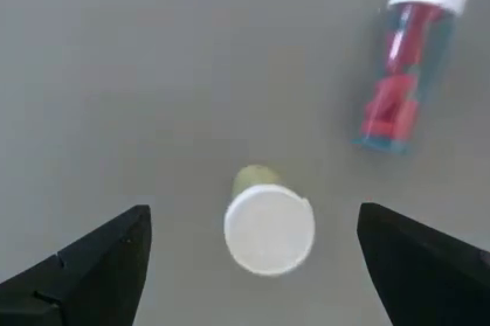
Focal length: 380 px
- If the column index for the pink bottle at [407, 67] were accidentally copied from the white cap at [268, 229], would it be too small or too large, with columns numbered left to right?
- Too small.
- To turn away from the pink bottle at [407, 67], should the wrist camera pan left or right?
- Left.
